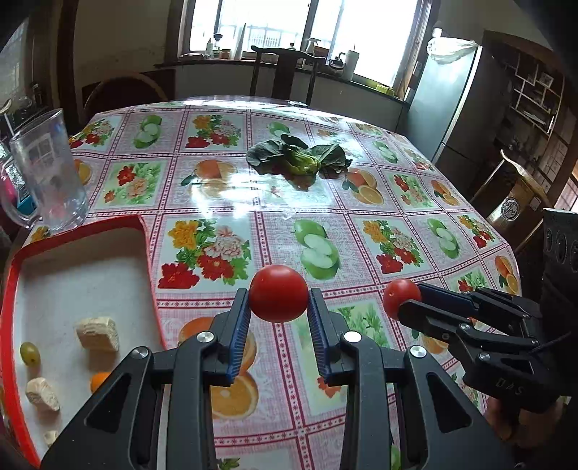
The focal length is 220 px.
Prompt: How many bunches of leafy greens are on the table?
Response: One bunch.

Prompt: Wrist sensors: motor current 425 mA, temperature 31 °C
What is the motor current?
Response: 425 mA

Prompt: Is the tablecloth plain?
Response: No, it has a pattern of fruit and flowers.

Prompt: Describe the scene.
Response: A table covered with a fruit and flower patterned cloth stands in a kitchen-like room with bright windows behind it. Black gripper fingers are near a round red object, and another black gripper on the right is by a second one. A bunch of dark green leaves lies farther back, and a red-rimmed tray holding several items is on the left.

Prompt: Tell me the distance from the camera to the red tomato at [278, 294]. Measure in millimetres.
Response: 105 millimetres.

